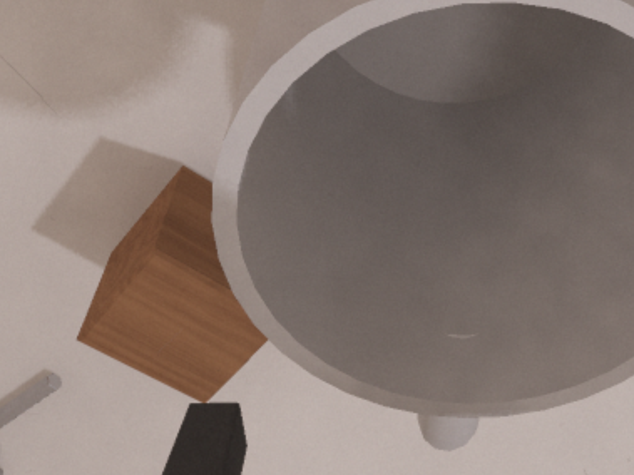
> Tell me the distance from the viewpoint to the cube at [173, 296]. Tell me briefly.
Somewhere near 203 mm.
> how far sideways is the mug at [475, 127] from the tool tip
Tell me briefly.
I'd say 3 mm left.
> Tool tip moves 90 mm along its heading. Still short of the mug at [475, 127] afterwards?
no
> The cube at [173, 296] is to the right of the end effector, true?
no
